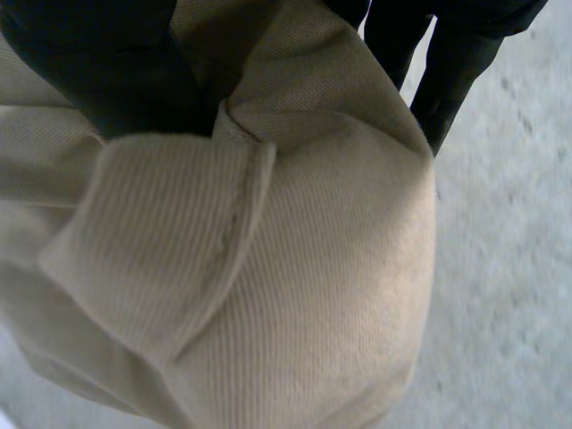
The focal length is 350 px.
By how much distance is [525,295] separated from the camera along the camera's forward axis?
0.512 metres

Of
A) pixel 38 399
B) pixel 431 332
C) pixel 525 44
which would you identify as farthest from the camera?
pixel 525 44

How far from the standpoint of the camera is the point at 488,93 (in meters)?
0.585

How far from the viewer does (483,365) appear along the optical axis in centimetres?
48.0

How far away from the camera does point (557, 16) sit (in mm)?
643

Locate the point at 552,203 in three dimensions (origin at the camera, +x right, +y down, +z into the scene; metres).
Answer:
(0.429, -0.013, 0.554)

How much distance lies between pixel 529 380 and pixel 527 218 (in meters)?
0.234

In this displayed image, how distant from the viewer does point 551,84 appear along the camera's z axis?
0.607 meters

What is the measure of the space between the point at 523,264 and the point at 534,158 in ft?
0.586

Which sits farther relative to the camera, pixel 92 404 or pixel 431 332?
pixel 431 332

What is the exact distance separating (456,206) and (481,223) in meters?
0.046

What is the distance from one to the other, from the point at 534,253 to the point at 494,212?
84 mm

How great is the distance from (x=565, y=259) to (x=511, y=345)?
0.165 m

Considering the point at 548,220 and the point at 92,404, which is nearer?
the point at 92,404

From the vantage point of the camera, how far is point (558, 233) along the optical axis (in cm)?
54.3

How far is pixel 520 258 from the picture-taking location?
1.721 ft

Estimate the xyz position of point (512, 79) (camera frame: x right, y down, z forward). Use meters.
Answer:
(0.394, -0.228, 0.598)

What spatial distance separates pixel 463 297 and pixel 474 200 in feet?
0.485

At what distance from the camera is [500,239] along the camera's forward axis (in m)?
0.527

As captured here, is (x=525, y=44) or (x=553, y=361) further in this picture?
(x=525, y=44)

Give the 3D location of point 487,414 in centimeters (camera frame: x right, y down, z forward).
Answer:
(27.4, 27.1, 46.6)

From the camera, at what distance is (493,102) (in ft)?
1.910

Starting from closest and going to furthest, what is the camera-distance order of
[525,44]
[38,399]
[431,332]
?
[38,399], [431,332], [525,44]
